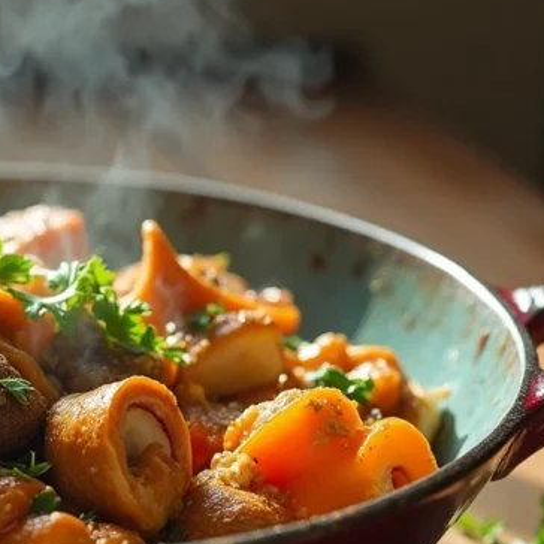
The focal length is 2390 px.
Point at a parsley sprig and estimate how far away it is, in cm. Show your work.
Location: (99, 308)
Endpoints: (12, 290), (184, 353)
Size in the image = √((184 − 12)² + (353 − 290)²) = 183 px
Real size ≈ 4.8 cm
Distance from the camera = focal length × real size / size in the image = 2390 × 4.8 / 183 = 62.7 cm
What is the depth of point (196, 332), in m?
0.672
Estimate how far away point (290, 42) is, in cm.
131.7
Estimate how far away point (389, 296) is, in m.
0.720
